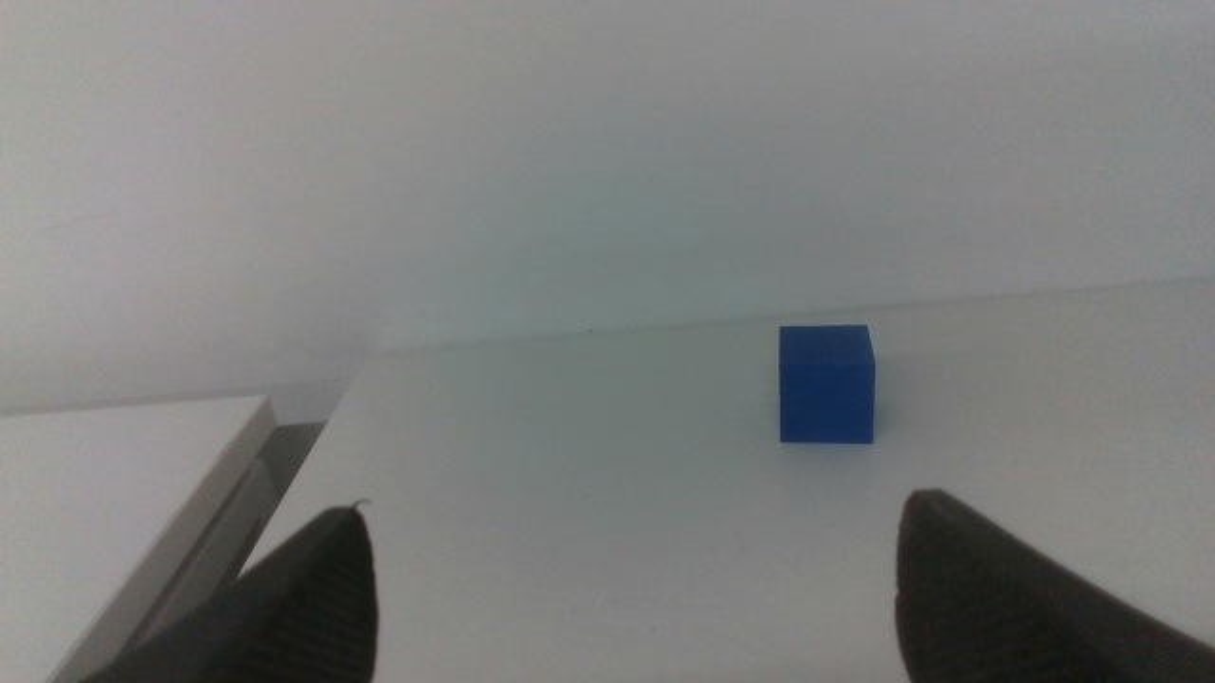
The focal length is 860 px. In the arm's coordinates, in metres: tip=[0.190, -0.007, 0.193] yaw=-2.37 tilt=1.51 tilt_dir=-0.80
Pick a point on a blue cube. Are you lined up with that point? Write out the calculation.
Blue cube: pixel (828, 369)
Where the gripper would land if it went straight down: below the picture
Gap right in the picture ≈ 0.107 m
Gap up in the picture ≈ 0.316 m
Picture right, in the arm's axes = (cos(yaw), sin(yaw)) = (cos(-2.37), sin(-2.37)) = (-0.717, -0.697)
Picture up, in the arm's axes = (-sin(yaw), cos(yaw)) = (0.697, -0.717)
Move = gap right × picture right + gap up × picture up = 0.107 × (-0.717, -0.697) + 0.316 × (0.697, -0.717) = (0.144, -0.301) m
New position = tip + move = (0.190, -0.007) + (0.144, -0.301) = (0.334, -0.308) m
Distance to move = √(0.144² + (-0.301)²) = 0.334 m
Lined up (within 0.02 m)? 0.334 ≥ 0.02, so no
